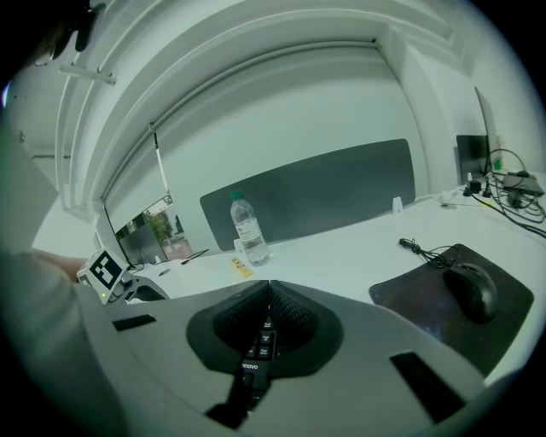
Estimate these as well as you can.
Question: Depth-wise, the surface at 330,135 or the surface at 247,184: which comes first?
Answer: surface at 247,184

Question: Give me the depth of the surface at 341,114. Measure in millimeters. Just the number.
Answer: 514

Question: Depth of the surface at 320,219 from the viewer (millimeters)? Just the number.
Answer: 414

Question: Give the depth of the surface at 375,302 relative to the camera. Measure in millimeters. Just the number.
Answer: 144

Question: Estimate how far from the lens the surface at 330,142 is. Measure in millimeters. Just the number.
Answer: 566

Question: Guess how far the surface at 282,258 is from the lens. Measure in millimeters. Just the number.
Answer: 366

